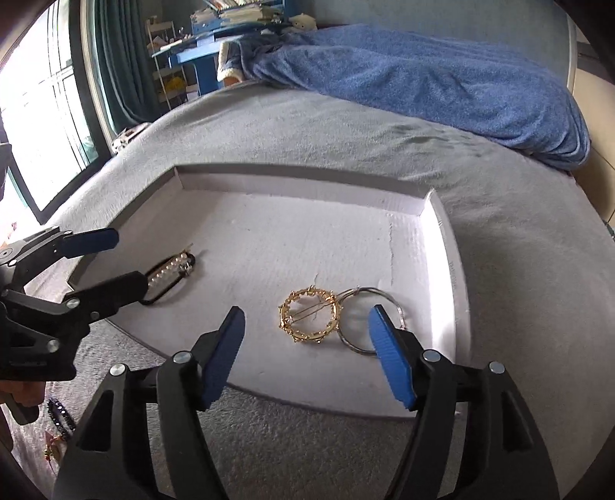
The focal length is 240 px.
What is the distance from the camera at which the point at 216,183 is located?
251 millimetres

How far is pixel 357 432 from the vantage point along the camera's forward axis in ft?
0.334

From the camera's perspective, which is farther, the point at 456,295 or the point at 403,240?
the point at 403,240

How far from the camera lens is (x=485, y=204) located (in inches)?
9.62

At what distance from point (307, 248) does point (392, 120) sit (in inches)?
18.36

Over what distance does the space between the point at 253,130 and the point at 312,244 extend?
12.60 inches

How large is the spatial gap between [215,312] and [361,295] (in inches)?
4.07

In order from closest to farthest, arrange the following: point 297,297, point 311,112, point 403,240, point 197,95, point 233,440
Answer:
point 233,440 < point 297,297 < point 403,240 < point 311,112 < point 197,95

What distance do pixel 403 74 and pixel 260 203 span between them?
2.170 ft

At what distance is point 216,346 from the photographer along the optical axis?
0.079 metres

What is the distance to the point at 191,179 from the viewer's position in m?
0.255

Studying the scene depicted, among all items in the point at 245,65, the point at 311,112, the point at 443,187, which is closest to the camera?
the point at 443,187

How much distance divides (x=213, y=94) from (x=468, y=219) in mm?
739

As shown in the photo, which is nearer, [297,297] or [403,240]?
[297,297]

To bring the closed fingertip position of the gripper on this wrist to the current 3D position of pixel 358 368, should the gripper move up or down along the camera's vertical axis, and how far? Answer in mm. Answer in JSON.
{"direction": "down", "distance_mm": 33}

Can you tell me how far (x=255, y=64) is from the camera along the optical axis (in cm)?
65.2

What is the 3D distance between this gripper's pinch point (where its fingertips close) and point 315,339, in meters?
0.019

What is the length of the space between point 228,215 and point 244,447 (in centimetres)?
20.0

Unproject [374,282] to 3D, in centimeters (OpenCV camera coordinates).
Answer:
(5.2, 2.2, 16.9)

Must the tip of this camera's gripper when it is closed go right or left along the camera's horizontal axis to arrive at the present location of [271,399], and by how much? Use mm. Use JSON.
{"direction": "left", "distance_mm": 20}

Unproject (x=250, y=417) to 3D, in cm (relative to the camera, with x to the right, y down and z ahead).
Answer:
(-3.1, 9.4, 10.9)

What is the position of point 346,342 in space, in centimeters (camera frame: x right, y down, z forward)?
(2.6, 5.6, 13.7)

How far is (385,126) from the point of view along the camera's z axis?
41.1cm

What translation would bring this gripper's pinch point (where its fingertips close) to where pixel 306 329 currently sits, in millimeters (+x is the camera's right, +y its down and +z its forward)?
(0, 13, 16)

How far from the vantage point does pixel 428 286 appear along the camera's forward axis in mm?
162

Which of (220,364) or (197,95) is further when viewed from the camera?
(197,95)

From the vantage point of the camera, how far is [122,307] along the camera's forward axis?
0.505ft
